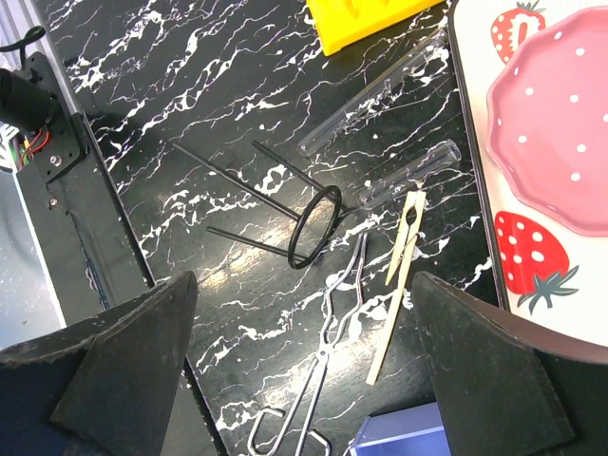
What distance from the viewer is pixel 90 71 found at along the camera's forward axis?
1.656ft

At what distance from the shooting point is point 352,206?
367 millimetres

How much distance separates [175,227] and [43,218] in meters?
0.202

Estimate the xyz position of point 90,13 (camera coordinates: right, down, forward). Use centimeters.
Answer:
(-30.9, -31.1, 52.3)

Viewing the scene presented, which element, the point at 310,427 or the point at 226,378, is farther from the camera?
the point at 226,378

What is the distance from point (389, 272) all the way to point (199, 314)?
0.671ft

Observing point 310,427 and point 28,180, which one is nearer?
point 310,427

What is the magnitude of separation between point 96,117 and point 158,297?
47.5 centimetres

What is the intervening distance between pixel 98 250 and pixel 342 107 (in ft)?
1.088

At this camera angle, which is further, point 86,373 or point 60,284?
point 60,284

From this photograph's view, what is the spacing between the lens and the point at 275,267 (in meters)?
0.381

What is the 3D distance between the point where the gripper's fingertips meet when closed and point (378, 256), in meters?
0.214

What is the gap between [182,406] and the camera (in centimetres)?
38.2

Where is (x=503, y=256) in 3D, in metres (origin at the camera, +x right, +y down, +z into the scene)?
(0.163, 0.021, 0.309)

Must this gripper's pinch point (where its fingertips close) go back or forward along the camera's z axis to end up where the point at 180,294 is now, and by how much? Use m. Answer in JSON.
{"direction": "back", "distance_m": 0.020}

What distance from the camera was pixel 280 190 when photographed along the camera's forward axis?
39.3cm

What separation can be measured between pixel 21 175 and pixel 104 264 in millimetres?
202

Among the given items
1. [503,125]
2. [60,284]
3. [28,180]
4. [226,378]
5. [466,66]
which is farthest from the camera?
[28,180]

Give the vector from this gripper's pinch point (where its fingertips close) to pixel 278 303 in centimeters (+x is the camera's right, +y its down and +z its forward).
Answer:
(-2.7, 5.2, 22.4)

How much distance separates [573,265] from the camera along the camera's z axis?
30.1 centimetres

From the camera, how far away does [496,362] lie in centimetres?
8.3

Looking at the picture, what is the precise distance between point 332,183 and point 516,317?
291 millimetres

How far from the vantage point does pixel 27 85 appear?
46.2cm

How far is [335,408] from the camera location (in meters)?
0.340

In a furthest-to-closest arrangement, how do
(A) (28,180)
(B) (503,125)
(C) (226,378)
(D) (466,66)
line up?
(A) (28,180) > (C) (226,378) > (D) (466,66) > (B) (503,125)

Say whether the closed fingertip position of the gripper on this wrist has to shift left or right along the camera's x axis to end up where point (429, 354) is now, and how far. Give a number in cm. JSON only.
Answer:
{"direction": "right", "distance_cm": 4.4}

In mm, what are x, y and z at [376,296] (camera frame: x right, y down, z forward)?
(64, 60, 346)
